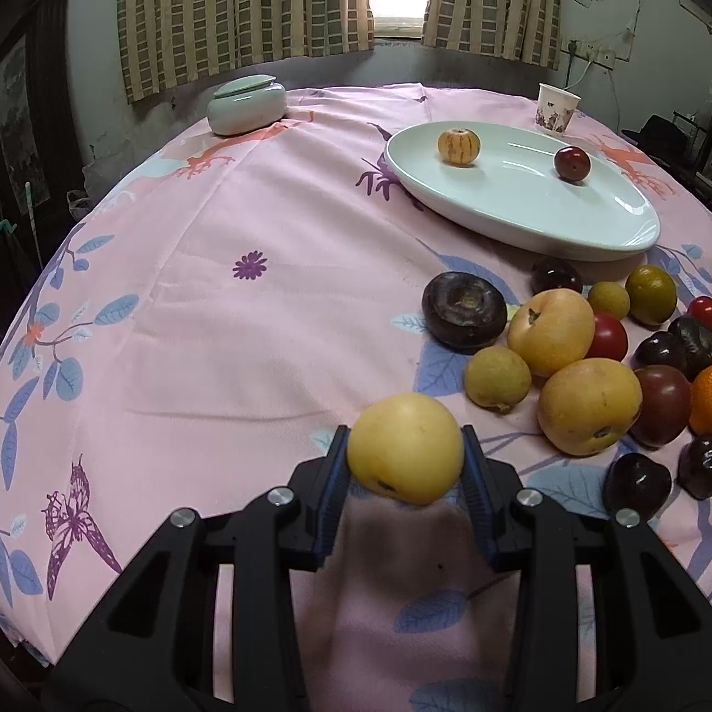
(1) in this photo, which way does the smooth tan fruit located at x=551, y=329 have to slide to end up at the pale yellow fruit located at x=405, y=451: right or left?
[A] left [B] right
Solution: A
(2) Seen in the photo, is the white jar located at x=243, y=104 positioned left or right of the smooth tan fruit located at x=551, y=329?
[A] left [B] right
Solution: A
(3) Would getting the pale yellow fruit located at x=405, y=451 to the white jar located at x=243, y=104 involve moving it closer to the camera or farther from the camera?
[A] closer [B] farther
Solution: B
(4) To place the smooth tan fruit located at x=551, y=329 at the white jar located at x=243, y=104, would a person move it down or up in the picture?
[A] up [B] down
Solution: A
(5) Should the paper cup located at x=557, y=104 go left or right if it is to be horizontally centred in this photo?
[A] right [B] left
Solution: B
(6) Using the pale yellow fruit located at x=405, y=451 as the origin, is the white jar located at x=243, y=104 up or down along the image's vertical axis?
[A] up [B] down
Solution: A
